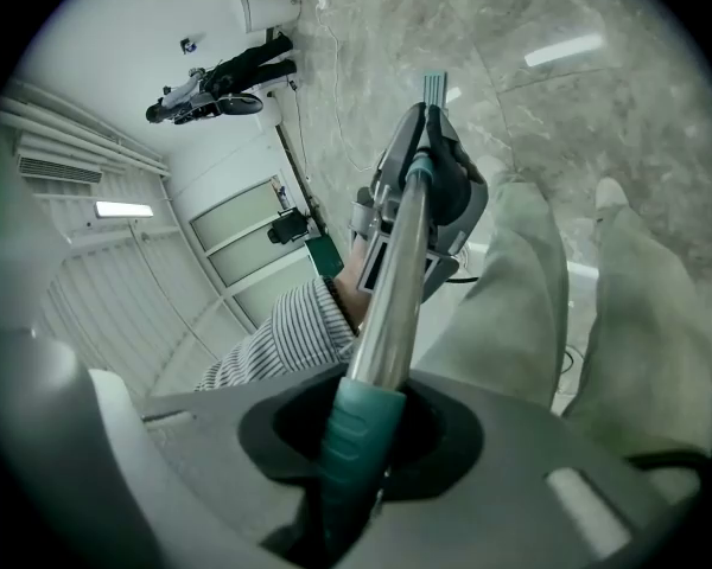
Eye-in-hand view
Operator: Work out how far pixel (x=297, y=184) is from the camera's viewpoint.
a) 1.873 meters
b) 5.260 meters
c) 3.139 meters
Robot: c) 3.139 meters
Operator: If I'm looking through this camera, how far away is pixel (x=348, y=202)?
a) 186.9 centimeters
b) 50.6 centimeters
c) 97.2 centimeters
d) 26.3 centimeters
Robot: a) 186.9 centimeters
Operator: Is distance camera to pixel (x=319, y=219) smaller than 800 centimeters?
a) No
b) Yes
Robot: b) Yes
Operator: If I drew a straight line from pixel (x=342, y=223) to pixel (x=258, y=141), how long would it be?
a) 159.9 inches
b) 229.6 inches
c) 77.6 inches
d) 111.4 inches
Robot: d) 111.4 inches
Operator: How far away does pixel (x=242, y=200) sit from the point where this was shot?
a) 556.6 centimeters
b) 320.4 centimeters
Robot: b) 320.4 centimeters
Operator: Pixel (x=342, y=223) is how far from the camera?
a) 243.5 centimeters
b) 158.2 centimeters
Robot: a) 243.5 centimeters
